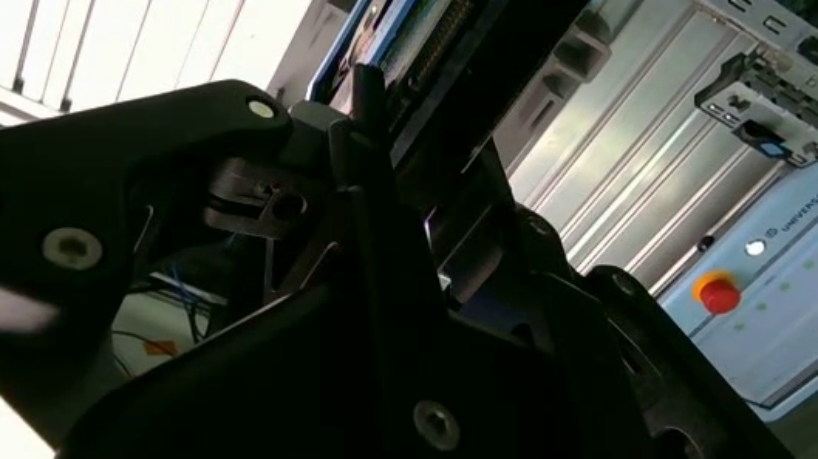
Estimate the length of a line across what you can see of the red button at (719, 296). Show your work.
Actual size ≈ 3.0 cm
Endpoints: (706, 283), (732, 309)
Size in the image = √((732 - 706)² + (309 - 283)²) = 37 px
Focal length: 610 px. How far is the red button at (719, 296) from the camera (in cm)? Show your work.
Depth = focal length × actual size / size in the image = 610 × 3.0 / 37 = 49.5 cm
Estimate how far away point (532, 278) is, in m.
0.107
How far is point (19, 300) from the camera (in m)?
0.064
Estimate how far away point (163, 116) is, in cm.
9.7
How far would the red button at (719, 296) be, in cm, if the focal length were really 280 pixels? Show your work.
Depth = focal length × actual size / size in the image = 280 × 3.0 / 37 = 22.7 cm
